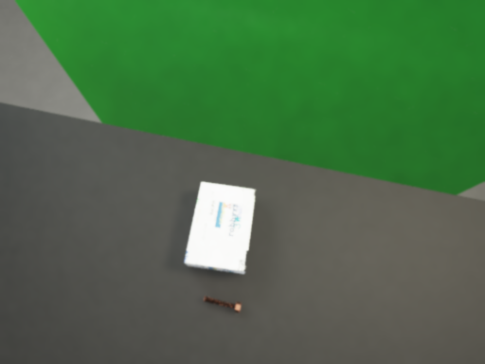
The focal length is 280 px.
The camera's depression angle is 66 deg.
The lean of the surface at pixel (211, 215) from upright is 90 deg.
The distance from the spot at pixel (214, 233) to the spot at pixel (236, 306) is 10.7 centimeters.
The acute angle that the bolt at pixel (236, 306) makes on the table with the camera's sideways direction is 13 deg.
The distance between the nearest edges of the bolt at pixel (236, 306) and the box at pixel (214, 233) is 3.9 centimeters.
